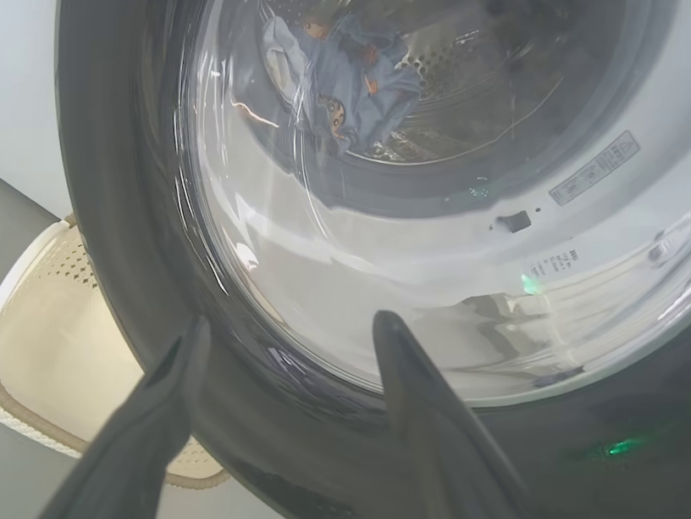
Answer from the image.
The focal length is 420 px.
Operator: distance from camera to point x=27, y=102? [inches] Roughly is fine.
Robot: It's roughly 14 inches from the lens.
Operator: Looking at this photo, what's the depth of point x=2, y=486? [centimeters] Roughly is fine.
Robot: The camera is 35 centimeters from point x=2, y=486.
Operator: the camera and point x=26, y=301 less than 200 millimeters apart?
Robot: no
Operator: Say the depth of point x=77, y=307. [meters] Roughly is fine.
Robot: Its depth is about 0.48 meters.
